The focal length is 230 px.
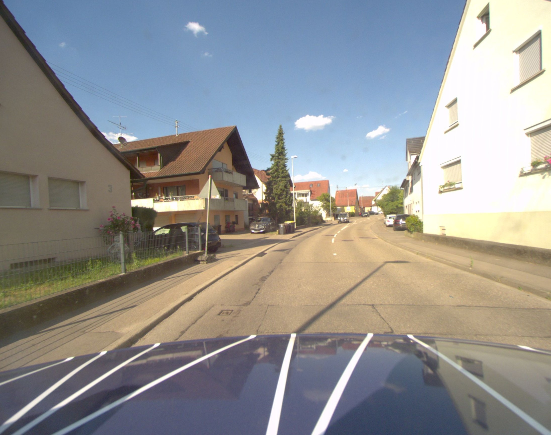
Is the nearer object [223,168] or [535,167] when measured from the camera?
[535,167]

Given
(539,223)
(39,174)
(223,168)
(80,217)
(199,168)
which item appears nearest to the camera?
(539,223)

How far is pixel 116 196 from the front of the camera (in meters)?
9.54

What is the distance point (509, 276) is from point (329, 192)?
2395 inches

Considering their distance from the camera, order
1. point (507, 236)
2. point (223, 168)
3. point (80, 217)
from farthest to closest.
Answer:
point (223, 168) > point (80, 217) > point (507, 236)

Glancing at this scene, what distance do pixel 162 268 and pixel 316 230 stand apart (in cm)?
2973

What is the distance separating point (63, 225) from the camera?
7867mm

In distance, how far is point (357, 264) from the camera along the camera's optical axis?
9.74m

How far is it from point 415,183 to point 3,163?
27075 millimetres

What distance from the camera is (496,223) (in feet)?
23.0

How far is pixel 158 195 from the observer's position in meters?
22.0

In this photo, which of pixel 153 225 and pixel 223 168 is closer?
pixel 153 225

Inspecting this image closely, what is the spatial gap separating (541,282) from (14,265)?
1394 cm

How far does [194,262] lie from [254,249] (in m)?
4.75

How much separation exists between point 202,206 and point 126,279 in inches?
525

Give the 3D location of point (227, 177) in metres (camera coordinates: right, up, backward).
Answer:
(-4.40, 3.75, -21.86)

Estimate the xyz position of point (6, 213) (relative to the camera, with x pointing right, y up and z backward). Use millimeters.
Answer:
(-7324, 104, -6888)

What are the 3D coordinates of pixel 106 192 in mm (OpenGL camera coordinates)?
(-6324, 939, -9173)

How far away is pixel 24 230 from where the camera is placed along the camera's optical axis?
277 inches

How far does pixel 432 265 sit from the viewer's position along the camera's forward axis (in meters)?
8.49

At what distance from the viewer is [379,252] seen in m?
13.0

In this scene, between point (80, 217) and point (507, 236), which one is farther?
point (80, 217)

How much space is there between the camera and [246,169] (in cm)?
2722
